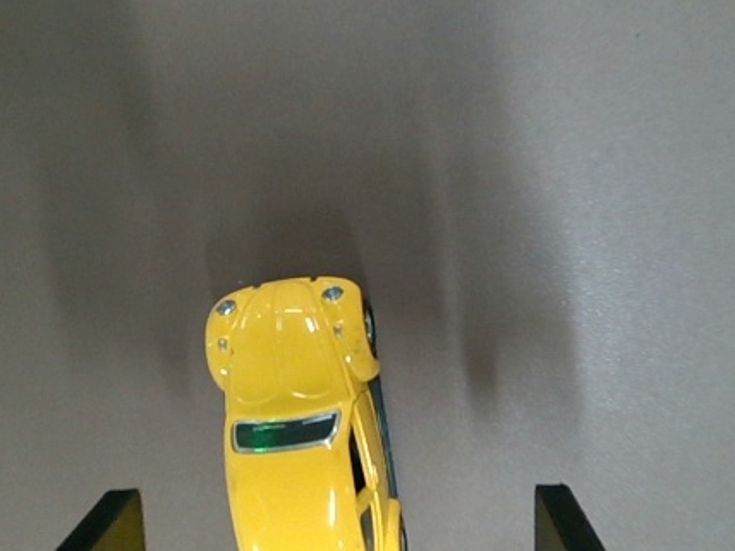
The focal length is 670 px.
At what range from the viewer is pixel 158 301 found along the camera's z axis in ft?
0.689

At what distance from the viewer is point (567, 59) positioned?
7.20 inches

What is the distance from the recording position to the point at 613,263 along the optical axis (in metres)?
0.189

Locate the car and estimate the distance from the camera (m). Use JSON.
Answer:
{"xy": [301, 448], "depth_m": 0.174}

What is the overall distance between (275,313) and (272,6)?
90mm

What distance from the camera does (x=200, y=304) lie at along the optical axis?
209 mm

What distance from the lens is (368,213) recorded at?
0.197 metres

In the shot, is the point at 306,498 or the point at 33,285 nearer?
the point at 306,498

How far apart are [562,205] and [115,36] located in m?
0.142

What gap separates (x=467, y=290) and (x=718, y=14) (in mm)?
103

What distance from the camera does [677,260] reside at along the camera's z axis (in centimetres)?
18.6

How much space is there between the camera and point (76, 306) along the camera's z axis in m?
0.214

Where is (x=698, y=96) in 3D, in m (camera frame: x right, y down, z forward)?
(0.092, -0.050, 0.179)

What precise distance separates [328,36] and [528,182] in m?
0.072

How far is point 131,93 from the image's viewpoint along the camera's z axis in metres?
0.202

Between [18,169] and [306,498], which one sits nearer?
[306,498]

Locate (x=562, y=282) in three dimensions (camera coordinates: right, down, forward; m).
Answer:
(0.057, 0.002, 0.191)

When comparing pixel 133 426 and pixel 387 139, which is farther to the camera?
pixel 133 426
